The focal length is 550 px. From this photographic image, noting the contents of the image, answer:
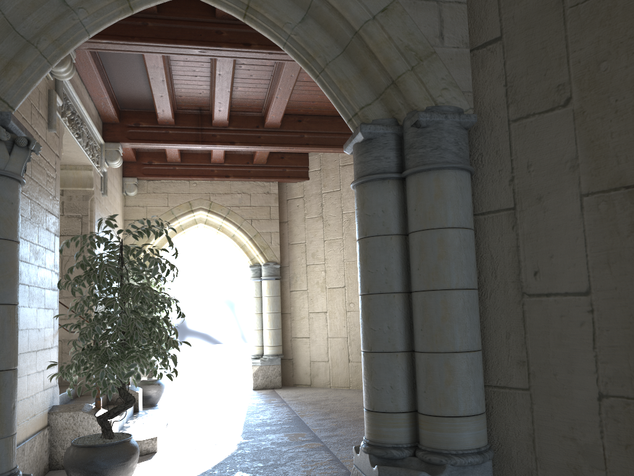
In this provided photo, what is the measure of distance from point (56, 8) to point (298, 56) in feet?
3.05

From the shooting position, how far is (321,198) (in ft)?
25.5

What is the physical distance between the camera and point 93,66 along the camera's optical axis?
4.66m

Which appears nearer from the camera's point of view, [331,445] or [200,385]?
[331,445]

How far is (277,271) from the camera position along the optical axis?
780 cm

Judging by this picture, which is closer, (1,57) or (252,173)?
(1,57)

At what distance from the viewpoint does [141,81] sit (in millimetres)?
5343

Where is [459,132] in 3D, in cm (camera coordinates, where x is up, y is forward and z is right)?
(51, 212, 55)

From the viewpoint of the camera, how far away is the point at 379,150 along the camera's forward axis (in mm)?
2226

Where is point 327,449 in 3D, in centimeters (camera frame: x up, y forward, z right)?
(-137, 403, 8)

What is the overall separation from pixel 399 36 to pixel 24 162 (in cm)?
151

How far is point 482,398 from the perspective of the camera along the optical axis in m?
2.05

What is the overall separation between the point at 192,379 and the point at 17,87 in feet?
25.3

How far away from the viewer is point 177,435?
15.5ft

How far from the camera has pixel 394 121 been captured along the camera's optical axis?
224 centimetres

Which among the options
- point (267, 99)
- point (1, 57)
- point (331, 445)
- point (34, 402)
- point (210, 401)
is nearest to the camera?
point (1, 57)

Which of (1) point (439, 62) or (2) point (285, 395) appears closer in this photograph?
(1) point (439, 62)

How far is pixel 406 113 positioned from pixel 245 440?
3.15 m

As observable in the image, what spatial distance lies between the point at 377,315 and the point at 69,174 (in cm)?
432

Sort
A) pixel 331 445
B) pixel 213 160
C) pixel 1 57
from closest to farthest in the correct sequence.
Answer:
pixel 1 57, pixel 331 445, pixel 213 160

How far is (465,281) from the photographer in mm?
2061

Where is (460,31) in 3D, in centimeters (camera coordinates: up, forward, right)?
(93, 220, 57)

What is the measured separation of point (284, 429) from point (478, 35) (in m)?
3.63
